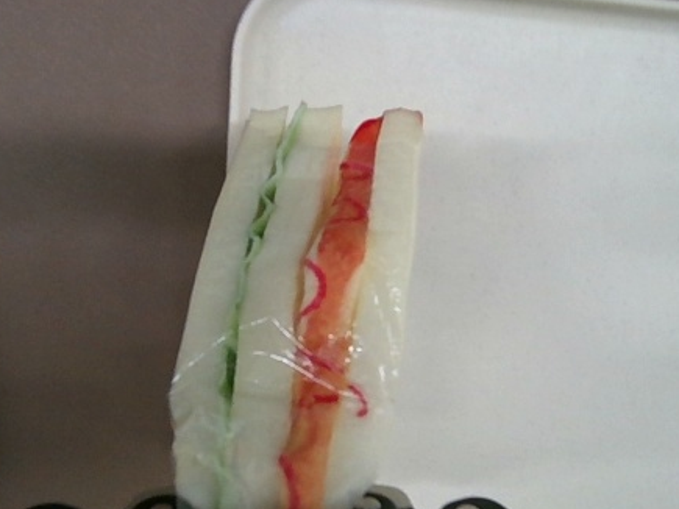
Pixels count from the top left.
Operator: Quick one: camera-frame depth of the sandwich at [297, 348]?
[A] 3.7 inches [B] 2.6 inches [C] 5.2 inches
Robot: C
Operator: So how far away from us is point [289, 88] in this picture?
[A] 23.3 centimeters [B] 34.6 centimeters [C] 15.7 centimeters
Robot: A
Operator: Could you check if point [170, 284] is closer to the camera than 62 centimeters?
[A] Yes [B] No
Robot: A
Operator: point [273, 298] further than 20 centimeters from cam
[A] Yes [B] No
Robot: B
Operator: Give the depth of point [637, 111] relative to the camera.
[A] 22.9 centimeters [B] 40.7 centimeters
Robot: A
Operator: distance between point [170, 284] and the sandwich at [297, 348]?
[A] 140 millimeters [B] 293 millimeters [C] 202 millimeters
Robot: A
